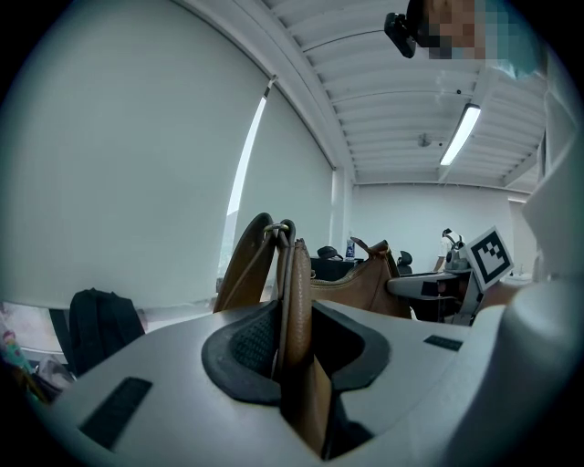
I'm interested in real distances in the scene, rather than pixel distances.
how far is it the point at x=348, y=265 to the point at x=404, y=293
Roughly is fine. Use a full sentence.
The point at x=348, y=265 and the point at x=404, y=293 sit about 2 ft from each other.

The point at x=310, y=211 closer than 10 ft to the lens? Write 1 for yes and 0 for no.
1

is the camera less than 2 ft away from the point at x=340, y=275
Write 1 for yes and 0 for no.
0

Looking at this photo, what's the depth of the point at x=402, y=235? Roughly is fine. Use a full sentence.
The distance from the camera to the point at x=402, y=235 is 9 ft.

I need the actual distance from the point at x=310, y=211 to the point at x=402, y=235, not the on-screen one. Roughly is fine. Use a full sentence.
A string stretched from the point at x=310, y=211 to the point at x=402, y=235 would measure 8 ft.

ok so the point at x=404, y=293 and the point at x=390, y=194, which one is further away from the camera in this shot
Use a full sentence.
Ranking the point at x=404, y=293 and the point at x=390, y=194 by depth, the farther comes out as the point at x=390, y=194.

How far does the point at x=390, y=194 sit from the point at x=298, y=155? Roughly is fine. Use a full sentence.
The vector from the point at x=298, y=155 to the point at x=390, y=194 has a length of 9 ft.

